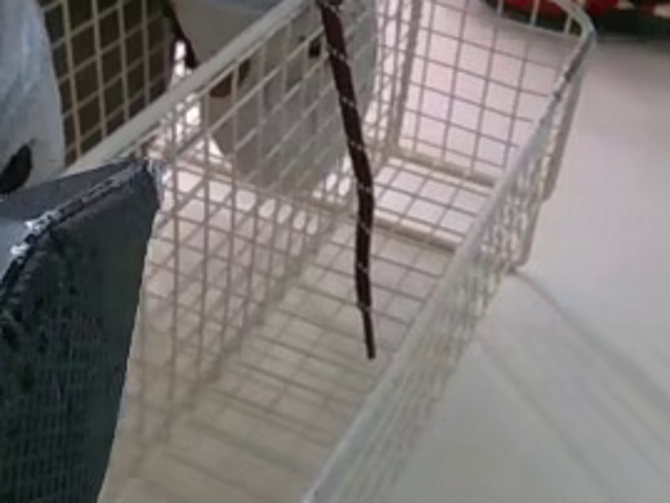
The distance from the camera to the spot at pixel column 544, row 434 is 33.6 centimetres.
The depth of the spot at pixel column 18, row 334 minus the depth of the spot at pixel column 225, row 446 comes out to -24.8 centimetres.
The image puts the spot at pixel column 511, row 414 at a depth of 34.1 centimetres.
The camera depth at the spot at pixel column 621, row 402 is 34.8 centimetres.
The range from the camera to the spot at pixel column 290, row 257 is 37.3 centimetres.
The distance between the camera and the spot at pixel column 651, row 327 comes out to 37.8 centimetres.
